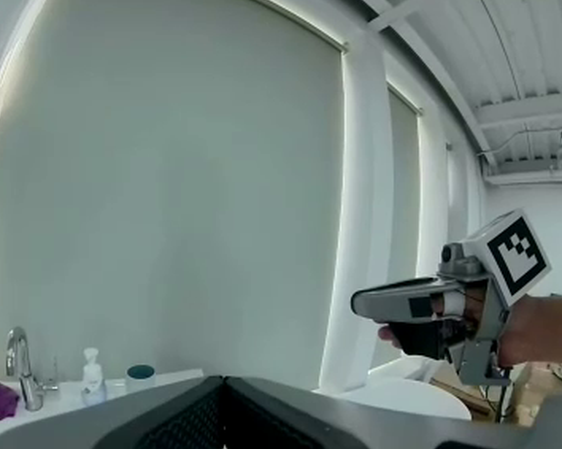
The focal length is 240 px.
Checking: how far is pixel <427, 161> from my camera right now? about 1.94 metres
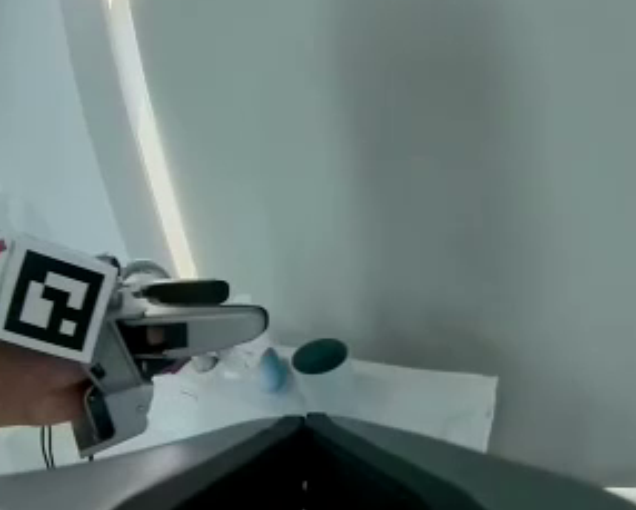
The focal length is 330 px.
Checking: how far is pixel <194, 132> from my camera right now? about 0.71 metres
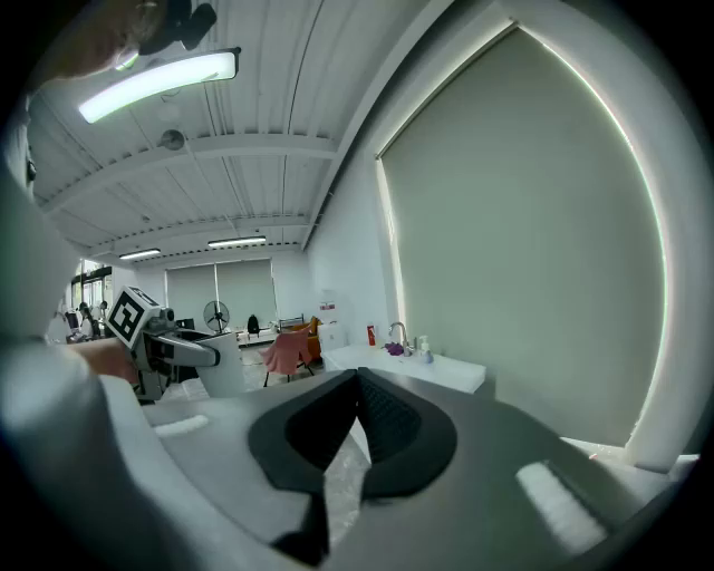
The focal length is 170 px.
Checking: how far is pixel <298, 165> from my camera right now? about 1.88 metres
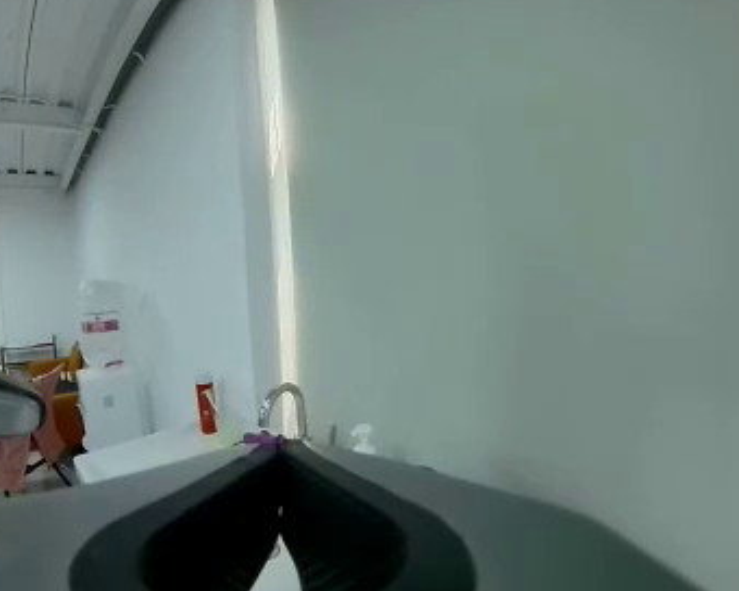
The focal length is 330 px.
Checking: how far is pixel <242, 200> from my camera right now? about 0.92 metres
